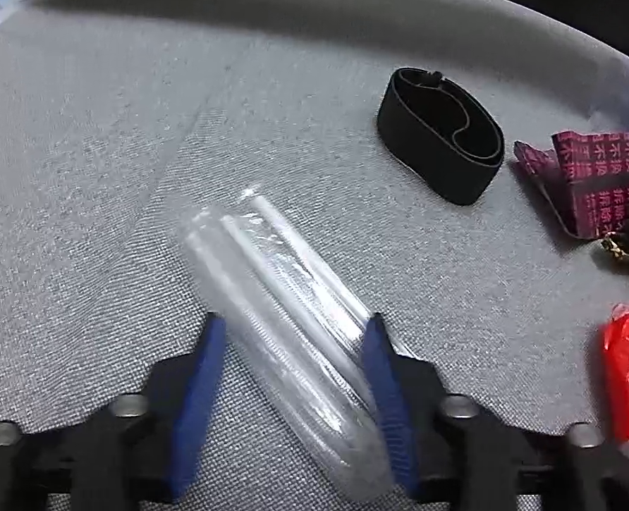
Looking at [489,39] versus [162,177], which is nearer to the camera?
[162,177]

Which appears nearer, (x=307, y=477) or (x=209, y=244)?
(x=307, y=477)

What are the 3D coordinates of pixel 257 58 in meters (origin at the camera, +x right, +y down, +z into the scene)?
(-0.029, -0.102, 0.208)

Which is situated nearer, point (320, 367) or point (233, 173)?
point (320, 367)

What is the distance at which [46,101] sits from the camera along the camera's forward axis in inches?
6.54

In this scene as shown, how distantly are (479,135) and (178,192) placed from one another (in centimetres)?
12.5

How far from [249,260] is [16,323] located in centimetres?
8.1

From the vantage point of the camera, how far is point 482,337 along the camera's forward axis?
0.141 metres

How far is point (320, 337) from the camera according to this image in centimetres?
13.2

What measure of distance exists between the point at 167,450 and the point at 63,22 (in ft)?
0.840

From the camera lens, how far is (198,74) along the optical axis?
192 mm

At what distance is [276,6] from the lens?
0.715 feet

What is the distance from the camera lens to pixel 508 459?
0.066 m

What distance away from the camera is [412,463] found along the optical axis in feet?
0.240

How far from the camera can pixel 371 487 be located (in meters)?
0.109

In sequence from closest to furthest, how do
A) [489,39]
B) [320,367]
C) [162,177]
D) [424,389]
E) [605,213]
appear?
[424,389] < [320,367] < [162,177] < [605,213] < [489,39]

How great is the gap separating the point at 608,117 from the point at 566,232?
123 mm

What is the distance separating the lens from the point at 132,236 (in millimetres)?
139

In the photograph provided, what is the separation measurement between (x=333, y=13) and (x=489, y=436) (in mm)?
224

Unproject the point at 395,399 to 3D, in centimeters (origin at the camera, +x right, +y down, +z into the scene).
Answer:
(1.8, 3.2, 9.2)

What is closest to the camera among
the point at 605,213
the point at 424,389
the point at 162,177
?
the point at 424,389

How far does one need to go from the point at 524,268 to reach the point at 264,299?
0.104 metres

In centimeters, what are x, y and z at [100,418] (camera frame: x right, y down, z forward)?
(-4.1, 3.3, 7.4)
